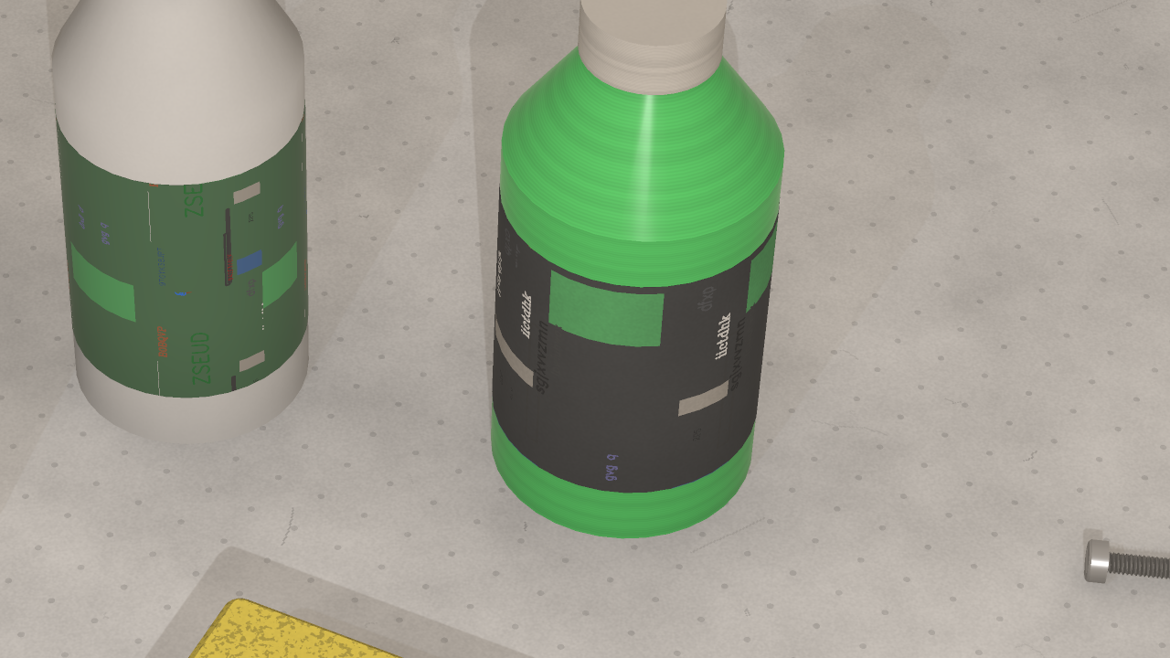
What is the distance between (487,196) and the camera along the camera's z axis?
0.881 metres

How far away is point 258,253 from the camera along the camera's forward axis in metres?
0.784

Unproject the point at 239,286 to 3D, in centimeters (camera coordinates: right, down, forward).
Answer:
(-7.6, -0.9, 78.7)

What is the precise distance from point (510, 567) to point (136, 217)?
113mm

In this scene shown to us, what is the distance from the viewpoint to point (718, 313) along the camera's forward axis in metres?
0.760

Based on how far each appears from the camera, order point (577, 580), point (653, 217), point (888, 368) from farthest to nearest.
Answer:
point (888, 368) > point (577, 580) > point (653, 217)

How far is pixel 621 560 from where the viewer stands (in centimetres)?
79.7

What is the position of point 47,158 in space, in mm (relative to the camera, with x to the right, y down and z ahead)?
(-133, -42, 884)

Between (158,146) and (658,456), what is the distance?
0.421 feet

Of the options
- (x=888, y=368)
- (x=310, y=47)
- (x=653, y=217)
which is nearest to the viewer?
(x=653, y=217)

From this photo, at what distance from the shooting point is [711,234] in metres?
0.742

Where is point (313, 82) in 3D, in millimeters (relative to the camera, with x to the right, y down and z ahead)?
(-69, -62, 909)

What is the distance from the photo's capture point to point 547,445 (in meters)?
0.789

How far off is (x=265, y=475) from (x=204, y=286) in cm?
5.2

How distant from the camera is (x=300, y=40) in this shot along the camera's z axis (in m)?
0.775

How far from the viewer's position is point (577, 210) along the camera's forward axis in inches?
29.13

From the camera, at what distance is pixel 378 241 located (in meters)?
0.868

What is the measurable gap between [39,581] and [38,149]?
0.143m

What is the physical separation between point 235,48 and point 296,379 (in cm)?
10.2

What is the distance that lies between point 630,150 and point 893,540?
12.5 centimetres

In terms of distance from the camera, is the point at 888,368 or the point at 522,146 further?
the point at 888,368

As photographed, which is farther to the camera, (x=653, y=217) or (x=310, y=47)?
(x=310, y=47)
